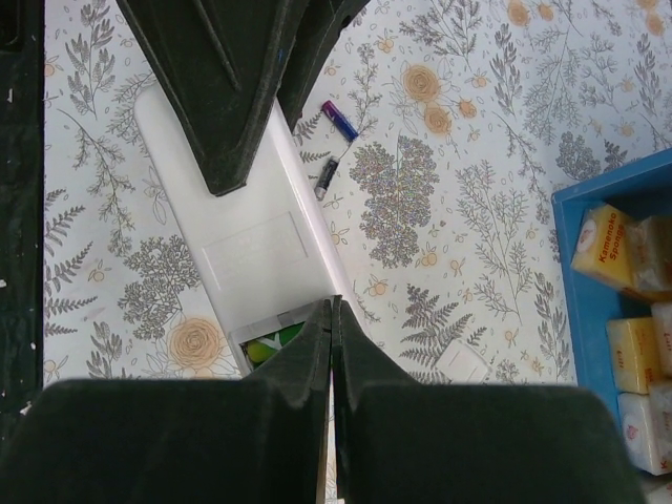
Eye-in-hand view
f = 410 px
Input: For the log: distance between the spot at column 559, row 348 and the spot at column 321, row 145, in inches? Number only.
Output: 12.1
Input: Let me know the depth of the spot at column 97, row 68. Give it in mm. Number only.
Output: 340
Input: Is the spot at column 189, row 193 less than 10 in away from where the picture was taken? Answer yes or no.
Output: yes
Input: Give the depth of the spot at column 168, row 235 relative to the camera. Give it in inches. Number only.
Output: 13.2
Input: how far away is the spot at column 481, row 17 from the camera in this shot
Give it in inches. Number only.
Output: 17.5
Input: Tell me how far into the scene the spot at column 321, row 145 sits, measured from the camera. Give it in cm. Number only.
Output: 37.9
